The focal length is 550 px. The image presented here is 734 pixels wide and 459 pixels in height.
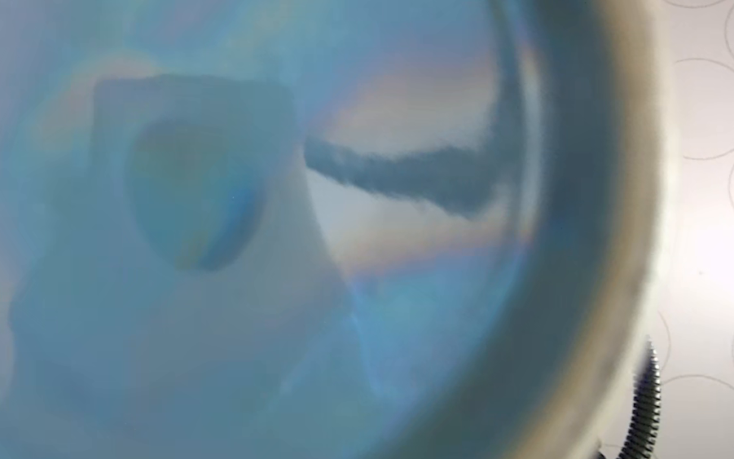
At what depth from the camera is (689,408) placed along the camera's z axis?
0.731m

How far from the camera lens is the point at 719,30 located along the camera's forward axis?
2.357ft

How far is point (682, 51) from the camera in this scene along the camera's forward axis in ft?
2.356

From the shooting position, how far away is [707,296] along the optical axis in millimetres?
727

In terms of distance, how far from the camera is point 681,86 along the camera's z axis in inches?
28.34
